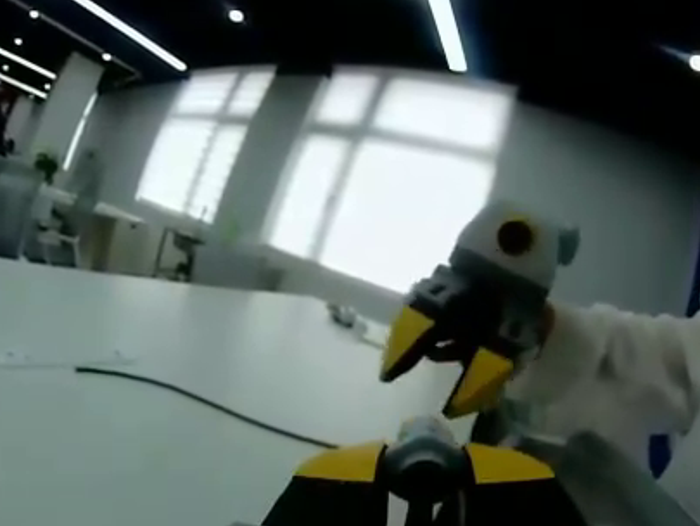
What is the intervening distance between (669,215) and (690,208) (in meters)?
0.211

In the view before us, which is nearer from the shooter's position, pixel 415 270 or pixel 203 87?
pixel 415 270

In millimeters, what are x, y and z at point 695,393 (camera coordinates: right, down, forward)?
(345, 134, 229)

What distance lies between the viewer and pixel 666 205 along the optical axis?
5.938ft

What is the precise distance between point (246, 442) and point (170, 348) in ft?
1.133

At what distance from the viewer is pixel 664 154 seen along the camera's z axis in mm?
1835

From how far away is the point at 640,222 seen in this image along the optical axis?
1886 millimetres

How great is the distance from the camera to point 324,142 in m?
2.856

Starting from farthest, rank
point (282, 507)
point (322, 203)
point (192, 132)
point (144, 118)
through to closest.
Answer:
point (144, 118) > point (192, 132) > point (322, 203) > point (282, 507)

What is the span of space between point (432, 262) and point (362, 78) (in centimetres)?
166.7

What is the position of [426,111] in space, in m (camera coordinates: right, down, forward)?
(0.538, -1.157, 2.576)

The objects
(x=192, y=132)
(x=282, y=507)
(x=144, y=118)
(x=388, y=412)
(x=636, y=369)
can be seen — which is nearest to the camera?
(x=282, y=507)

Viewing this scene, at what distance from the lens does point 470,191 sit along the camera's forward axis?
2387 mm

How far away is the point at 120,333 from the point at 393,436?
61.9 cm

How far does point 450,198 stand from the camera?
2.438 metres

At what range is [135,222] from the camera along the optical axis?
2.876 m

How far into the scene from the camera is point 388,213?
8.517 feet

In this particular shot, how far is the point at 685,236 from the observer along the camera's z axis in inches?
68.08

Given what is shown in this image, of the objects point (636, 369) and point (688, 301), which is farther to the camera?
point (688, 301)

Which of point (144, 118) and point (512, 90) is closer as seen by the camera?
point (512, 90)

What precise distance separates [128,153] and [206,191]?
1762mm

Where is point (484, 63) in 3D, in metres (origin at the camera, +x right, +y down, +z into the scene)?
(0.974, -1.584, 2.415)

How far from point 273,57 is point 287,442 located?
357.5cm
